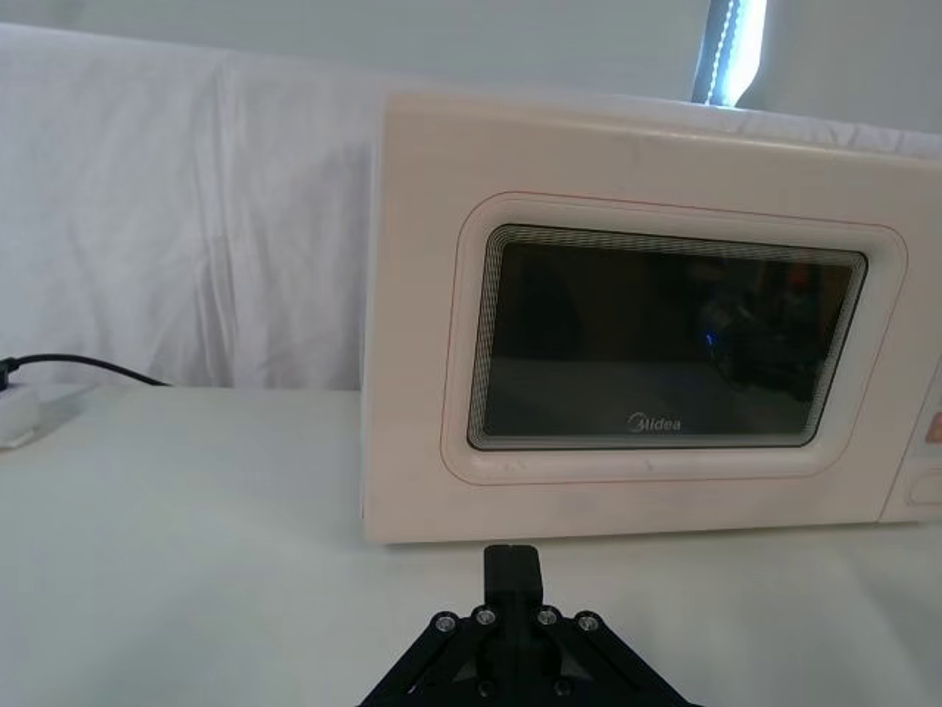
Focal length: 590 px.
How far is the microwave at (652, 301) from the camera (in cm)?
34.3
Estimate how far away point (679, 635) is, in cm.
29.6
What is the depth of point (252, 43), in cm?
73.7
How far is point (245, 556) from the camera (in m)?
0.329
